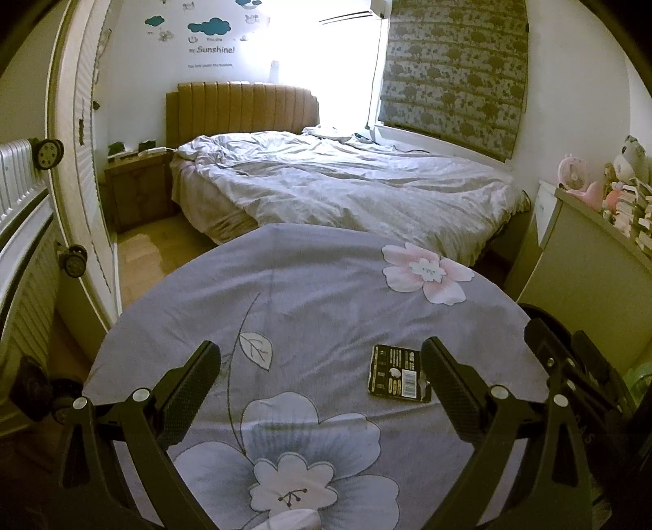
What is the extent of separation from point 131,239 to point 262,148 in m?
1.207

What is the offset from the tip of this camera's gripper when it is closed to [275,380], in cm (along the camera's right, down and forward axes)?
(-4.0, 6.2, 7.6)

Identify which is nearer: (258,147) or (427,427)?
(427,427)

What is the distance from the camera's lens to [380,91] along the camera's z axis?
5.835ft

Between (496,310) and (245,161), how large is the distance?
1.523 metres

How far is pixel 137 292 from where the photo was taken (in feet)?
3.281

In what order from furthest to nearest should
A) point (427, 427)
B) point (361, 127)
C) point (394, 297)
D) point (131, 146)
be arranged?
point (361, 127) → point (131, 146) → point (394, 297) → point (427, 427)

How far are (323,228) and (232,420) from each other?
0.333 meters

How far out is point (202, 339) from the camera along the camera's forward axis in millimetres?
226

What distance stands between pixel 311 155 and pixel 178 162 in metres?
0.991

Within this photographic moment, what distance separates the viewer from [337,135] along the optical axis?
84.80 inches

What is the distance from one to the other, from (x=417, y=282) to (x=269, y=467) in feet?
0.980

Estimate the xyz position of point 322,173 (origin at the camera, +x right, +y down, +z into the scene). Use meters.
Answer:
(0.010, -0.512, 1.232)

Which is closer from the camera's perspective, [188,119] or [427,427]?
[427,427]

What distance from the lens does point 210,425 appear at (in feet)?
0.522

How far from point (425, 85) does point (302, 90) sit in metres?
1.297

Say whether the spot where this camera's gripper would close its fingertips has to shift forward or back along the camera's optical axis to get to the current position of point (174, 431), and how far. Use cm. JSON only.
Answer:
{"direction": "back", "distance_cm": 7.8}

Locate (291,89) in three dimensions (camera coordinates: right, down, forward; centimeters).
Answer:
(-30.2, -187.2, 205.4)

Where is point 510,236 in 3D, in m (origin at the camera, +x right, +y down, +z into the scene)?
(1.353, -0.258, 1.397)

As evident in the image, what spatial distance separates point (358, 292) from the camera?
31.8 centimetres

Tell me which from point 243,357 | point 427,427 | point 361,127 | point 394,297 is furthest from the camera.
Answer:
point 361,127

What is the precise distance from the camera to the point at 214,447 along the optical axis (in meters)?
0.145

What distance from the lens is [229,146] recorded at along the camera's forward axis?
1.631 metres

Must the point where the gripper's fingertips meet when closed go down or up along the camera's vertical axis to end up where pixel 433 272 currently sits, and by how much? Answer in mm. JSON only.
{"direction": "up", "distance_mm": 35}

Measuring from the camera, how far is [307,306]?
0.949 ft

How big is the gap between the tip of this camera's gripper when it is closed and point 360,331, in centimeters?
14.5
